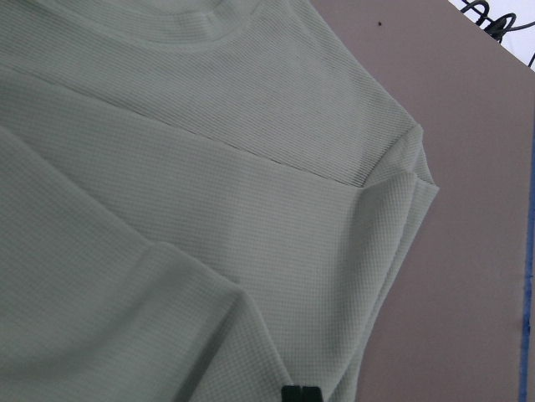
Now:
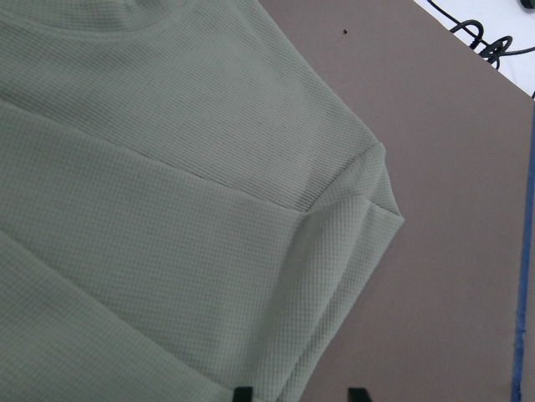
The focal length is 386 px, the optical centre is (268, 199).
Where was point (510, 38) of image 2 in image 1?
[513, 15]
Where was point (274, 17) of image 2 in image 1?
[322, 15]
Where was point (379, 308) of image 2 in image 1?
[421, 263]
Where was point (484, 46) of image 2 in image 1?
[489, 22]
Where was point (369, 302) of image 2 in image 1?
[413, 259]
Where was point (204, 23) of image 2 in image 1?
[269, 28]
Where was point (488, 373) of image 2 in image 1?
[506, 311]
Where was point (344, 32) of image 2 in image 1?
[379, 24]
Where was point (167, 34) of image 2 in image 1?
[241, 40]
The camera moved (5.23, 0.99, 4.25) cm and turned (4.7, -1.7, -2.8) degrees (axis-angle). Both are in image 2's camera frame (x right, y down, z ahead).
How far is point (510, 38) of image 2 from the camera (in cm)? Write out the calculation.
Match in image 1: (513, 15)
Lens distortion: small
Corrected for the turn = (513, 15) rotated by (-4.7, 1.7, 2.8) degrees = (529, 61)
Disparity in y = 61 − 38 = 23 px
Pixels from centre = 61 − 199 = -138 px
Depth = (focal length × move down − pixels from centre × move ahead) / disparity = (386 × 0.99 − (-138) × 4.25) / 23 = (382.14 − (-586.5)) / 23 = 968.64 / 23 = 42.1 cm
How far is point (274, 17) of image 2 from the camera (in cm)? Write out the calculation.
Match in image 1: (322, 15)
Lens distortion: small
Corrected for the turn = (322, 15) rotated by (-4.7, 1.7, 2.8) degrees = (340, 55)
Disparity in x = 340 − 274 = 66 px
Pixels from centre = 340 − 268 = 72 px
Depth = (focal length × move right − pixels from centre × move ahead) / disparity = (386 × 5.23 − 72 × 4.25) / 66 = (2018.78 − 306) / 66 = 1712.78 / 66 = 26.0 cm
